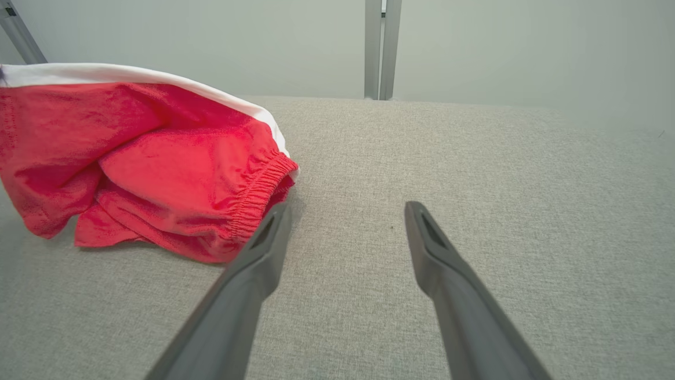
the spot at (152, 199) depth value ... 21 cm
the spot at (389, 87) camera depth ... 73 cm
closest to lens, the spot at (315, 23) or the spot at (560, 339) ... The spot at (560, 339)
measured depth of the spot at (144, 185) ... 22 cm
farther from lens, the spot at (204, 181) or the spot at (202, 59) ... The spot at (202, 59)
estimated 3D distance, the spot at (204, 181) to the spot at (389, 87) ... 62 cm
